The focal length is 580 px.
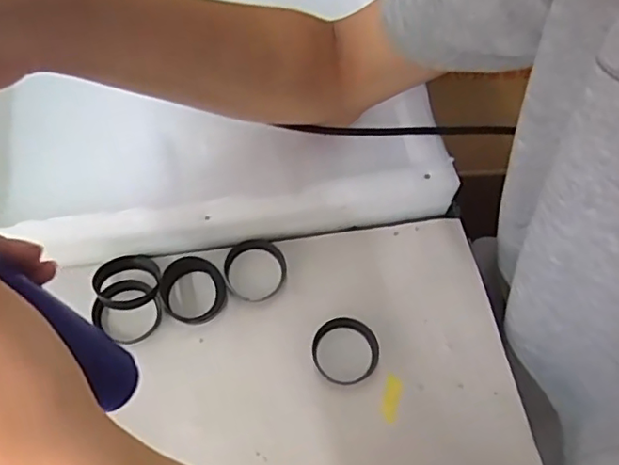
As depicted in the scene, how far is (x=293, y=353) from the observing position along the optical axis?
395 millimetres

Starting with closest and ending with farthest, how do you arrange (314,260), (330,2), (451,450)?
1. (451,450)
2. (314,260)
3. (330,2)

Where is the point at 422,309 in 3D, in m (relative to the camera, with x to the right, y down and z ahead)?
(0.080, 0.054, 0.412)

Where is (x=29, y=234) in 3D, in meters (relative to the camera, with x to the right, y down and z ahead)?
(-0.179, 0.002, 0.373)

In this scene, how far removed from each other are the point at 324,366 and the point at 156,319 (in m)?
0.117

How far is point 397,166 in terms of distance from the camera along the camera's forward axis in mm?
418

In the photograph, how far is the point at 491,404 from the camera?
0.383m

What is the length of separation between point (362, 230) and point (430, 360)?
4.23 inches

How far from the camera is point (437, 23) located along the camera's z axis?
34.3cm

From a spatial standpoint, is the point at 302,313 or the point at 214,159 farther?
the point at 214,159

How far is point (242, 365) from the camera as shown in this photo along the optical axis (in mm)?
389

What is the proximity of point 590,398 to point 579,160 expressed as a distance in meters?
0.178

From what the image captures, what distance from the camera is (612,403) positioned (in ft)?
1.242

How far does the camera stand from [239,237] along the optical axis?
414 mm

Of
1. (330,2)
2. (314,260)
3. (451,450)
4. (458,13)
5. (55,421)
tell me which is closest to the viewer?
(55,421)

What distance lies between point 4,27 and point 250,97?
6.27 inches

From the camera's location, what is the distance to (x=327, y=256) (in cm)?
42.6

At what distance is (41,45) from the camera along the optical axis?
0.245 meters

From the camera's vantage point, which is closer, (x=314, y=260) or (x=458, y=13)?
(x=458, y=13)

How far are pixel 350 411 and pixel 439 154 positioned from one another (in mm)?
191

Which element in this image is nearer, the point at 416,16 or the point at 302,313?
the point at 416,16

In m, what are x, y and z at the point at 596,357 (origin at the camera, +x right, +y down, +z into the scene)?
(0.190, 0.082, 0.384)
